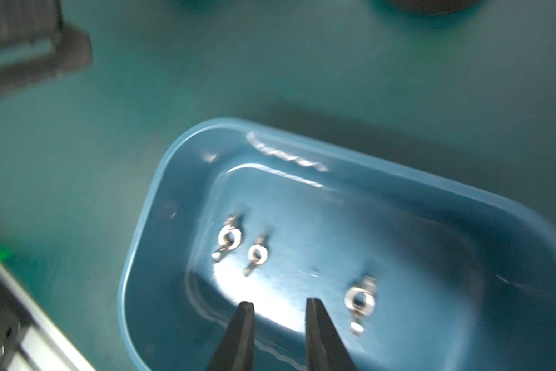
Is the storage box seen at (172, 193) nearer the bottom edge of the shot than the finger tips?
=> No.
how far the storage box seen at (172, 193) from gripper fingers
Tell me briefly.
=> My estimate: 12.9 cm.
